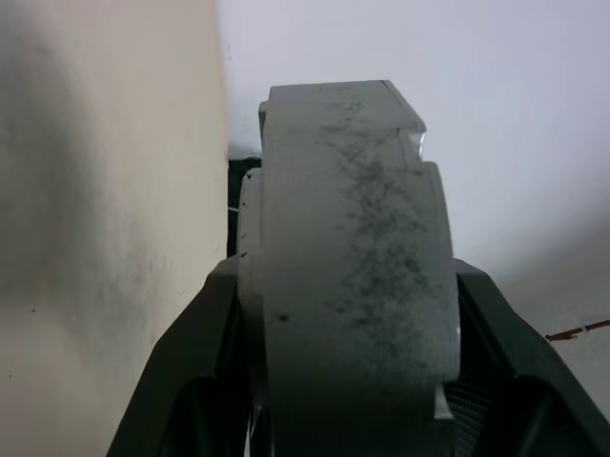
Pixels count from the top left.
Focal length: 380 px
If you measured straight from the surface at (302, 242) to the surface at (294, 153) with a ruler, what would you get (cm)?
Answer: I'd say 2.0 centimetres.
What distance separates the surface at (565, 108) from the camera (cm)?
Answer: Depth: 79.3 centimetres.
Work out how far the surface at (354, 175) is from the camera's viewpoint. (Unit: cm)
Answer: Approximately 6.6 centimetres.
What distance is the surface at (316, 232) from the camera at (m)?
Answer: The depth is 0.061 metres.
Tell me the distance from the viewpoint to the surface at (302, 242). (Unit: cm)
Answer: I'd estimate 6.1 centimetres.
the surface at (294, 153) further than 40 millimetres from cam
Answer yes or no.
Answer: Yes
